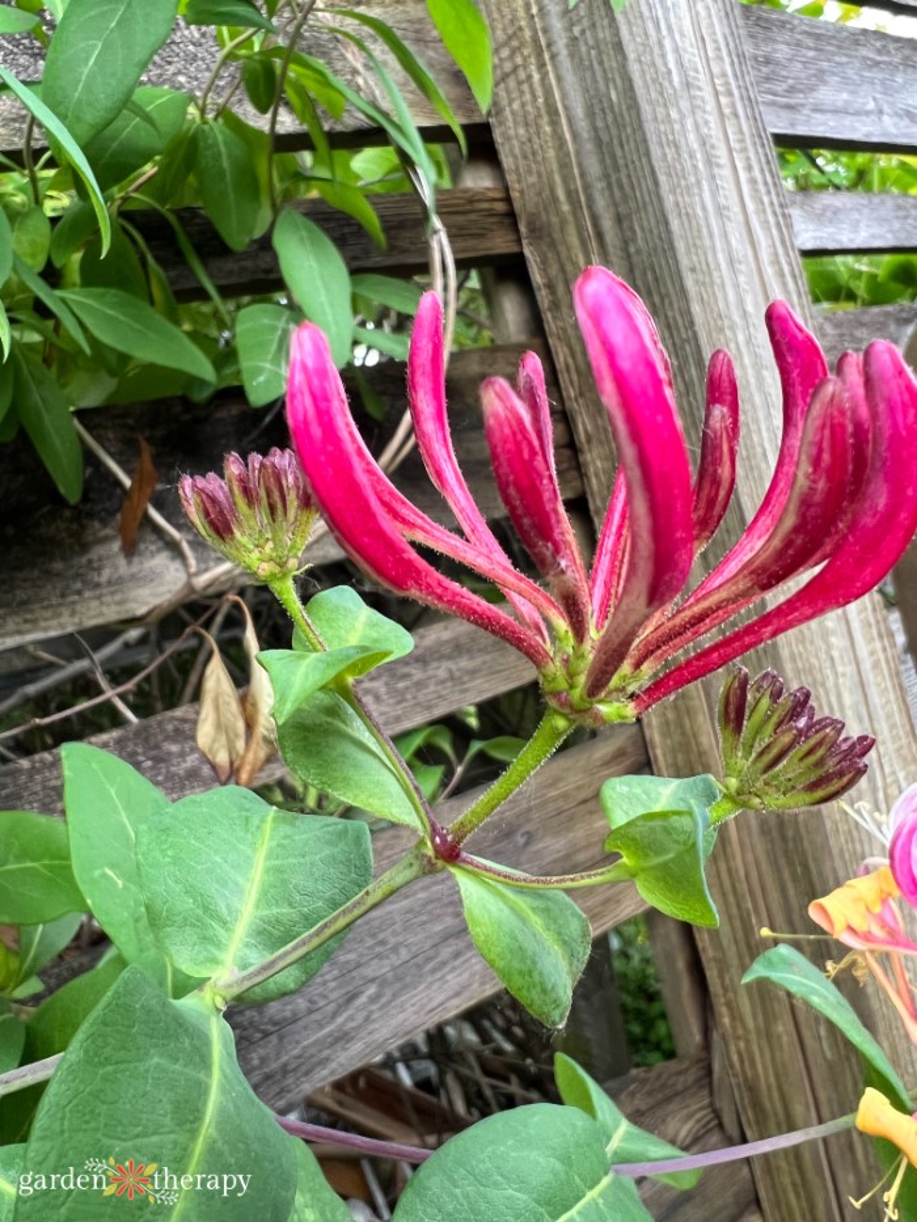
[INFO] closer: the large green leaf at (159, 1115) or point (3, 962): The large green leaf at (159, 1115)
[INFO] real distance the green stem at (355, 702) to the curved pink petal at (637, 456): 51 millimetres
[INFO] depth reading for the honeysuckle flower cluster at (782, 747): 137 millimetres
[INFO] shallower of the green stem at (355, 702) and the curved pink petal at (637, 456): The curved pink petal
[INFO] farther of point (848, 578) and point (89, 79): Point (89, 79)
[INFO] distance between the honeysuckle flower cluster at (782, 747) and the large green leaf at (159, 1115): 77 millimetres
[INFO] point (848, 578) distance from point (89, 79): 131 millimetres
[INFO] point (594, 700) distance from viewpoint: 121 millimetres
